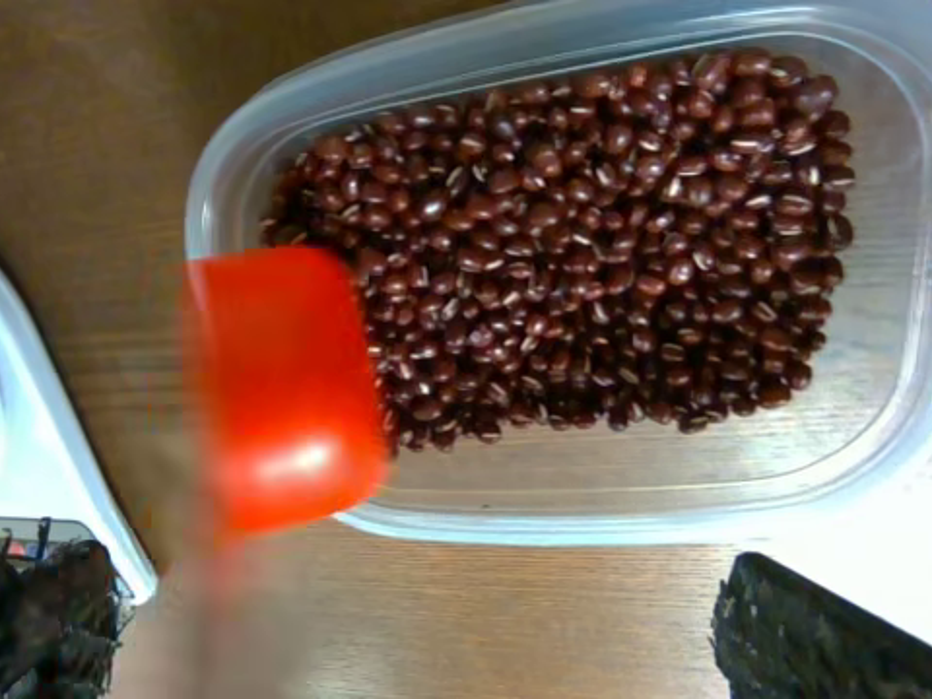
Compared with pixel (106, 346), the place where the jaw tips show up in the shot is lower.
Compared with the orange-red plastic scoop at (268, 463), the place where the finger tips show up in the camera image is lower.
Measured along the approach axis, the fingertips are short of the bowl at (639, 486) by 4.7 in.
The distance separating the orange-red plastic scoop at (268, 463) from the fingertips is 1.6 in.
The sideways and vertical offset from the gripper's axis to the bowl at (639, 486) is 3.1 in right and 2.8 in down.
